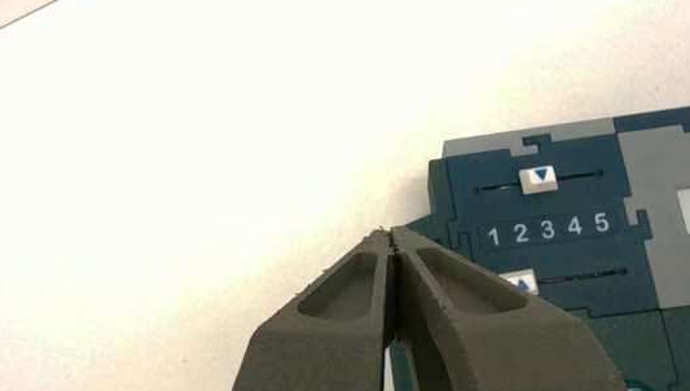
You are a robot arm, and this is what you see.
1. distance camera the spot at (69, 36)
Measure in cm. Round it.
about 49 cm
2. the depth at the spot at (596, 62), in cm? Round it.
about 42 cm
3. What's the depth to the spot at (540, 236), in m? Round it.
about 0.32 m
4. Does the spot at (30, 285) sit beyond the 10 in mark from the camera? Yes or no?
yes
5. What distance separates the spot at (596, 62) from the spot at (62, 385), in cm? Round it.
about 47 cm
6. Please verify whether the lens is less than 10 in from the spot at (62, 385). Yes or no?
no
